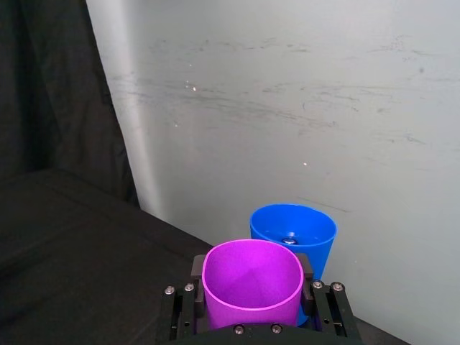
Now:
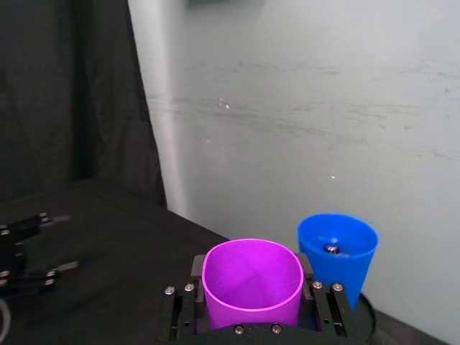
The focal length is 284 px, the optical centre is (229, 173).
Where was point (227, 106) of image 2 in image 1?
[194, 89]
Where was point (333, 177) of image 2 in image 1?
[305, 164]
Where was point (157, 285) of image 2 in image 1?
[104, 290]
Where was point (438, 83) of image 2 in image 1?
[412, 62]
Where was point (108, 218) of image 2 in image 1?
[59, 214]
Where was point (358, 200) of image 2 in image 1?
[330, 187]
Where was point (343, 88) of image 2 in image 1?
[314, 68]
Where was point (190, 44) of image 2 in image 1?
[152, 20]
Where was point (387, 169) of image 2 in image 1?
[360, 156]
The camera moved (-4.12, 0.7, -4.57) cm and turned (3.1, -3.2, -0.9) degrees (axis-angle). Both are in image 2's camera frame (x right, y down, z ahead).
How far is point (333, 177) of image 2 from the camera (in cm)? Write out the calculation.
Same point in image 1: (305, 164)
Lens distortion: small
Corrected for the turn = (305, 164) rotated by (-3.1, 3.2, 0.9) degrees = (322, 181)
Parallax in x = 322 - 333 = -11 px
Pixels from centre = 322 - 229 = 93 px
Depth = (focal length × move right - pixels from centre × move ahead) / parallax = (284 × (-4.12) - 93 × (-4.57)) / (-11) = (-1170.08 - (-425.01)) / (-11) = -745.07 / (-11) = 67.7 cm
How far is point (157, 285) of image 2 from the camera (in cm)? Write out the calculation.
Same point in image 1: (104, 290)
Lens distortion: small
Corrected for the turn = (104, 290) rotated by (-3.1, 3.2, 0.9) degrees = (118, 304)
Parallax in x = 118 - 157 = -39 px
Pixels from centre = 118 - 229 = -111 px
Depth = (focal length × move right - pixels from centre × move ahead) / parallax = (284 × (-4.12) - (-111) × (-4.57)) / (-39) = (-1170.08 - 507.27) / (-39) = -1677.35 / (-39) = 43.0 cm
